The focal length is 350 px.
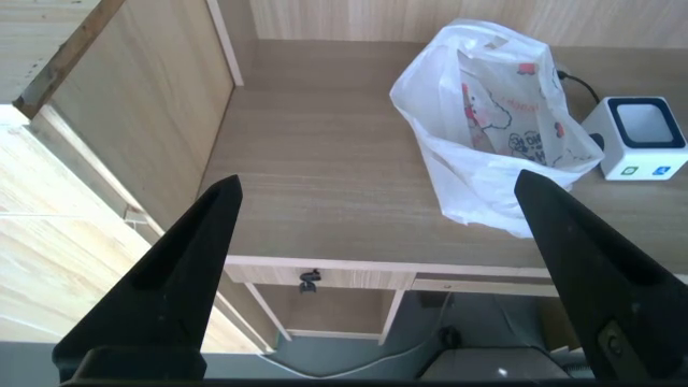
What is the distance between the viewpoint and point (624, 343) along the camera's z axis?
0.252 feet

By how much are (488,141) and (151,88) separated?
1.493 feet

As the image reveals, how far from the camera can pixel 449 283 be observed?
0.53 metres

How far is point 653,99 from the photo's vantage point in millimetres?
502

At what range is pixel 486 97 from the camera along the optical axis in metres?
0.58

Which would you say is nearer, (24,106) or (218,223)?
(218,223)

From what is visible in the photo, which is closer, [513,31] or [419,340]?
[513,31]

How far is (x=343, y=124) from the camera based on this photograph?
570mm

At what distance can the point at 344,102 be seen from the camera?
59.7cm

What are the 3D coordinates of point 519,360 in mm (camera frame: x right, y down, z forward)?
(505, 455, 1008)

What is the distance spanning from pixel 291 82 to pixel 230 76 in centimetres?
10.3

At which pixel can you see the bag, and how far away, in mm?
(495, 140), 543 mm

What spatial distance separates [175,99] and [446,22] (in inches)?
19.38

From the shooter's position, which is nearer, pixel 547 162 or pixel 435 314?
pixel 547 162

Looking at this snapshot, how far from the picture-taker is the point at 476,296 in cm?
110.9

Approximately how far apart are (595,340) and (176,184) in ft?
1.44

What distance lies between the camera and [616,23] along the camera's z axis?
24.83 inches

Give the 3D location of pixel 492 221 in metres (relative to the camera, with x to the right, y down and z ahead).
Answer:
(0.179, 0.026, 0.422)
